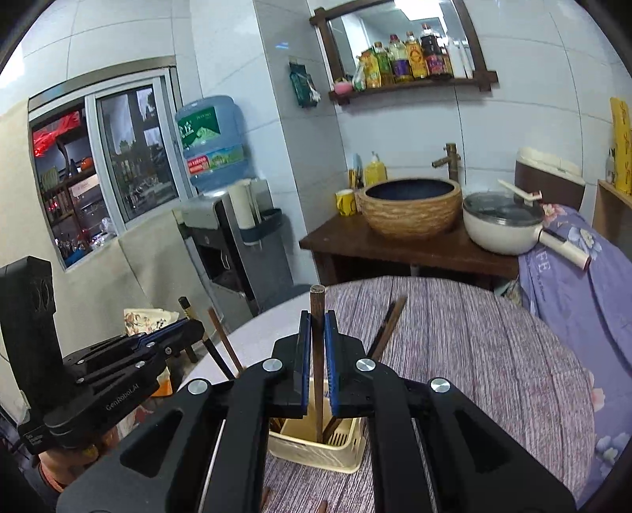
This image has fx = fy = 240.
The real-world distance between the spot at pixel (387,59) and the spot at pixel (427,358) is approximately 106 cm.
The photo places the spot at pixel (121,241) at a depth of 80 cm.
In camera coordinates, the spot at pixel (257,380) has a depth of 7 cm.
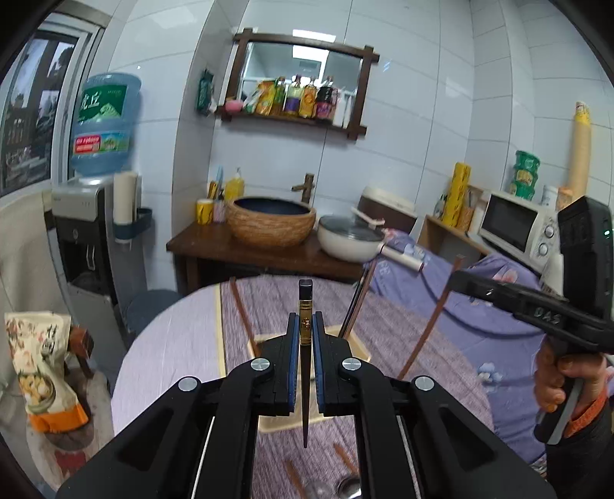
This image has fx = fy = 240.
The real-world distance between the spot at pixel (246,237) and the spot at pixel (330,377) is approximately 85 cm.
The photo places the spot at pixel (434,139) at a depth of 111 cm.
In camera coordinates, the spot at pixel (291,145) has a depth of 111 cm.
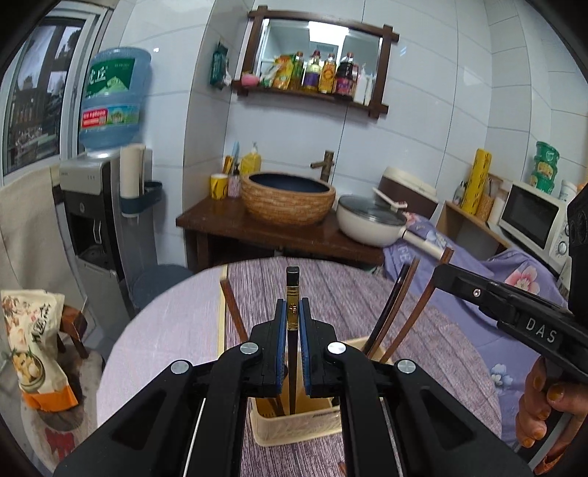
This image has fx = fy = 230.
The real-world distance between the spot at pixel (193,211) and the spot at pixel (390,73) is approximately 116 cm.
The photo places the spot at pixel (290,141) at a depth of 104 cm.
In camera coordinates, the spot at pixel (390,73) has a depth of 82 cm.
